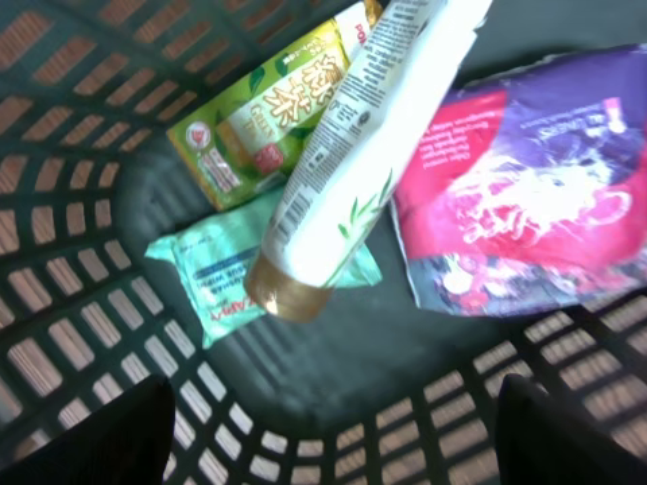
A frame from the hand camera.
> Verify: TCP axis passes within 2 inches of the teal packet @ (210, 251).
nope
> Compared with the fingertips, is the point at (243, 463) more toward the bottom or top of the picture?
bottom
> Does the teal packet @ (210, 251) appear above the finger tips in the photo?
yep
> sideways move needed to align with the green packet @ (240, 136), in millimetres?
47 millimetres to the left
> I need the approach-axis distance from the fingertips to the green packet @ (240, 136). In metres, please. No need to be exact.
approximately 0.17 metres
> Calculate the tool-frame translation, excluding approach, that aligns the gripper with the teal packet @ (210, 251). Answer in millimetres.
72 millimetres to the left, 50 millimetres down
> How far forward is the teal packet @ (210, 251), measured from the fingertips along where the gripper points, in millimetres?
approximately 169 millimetres
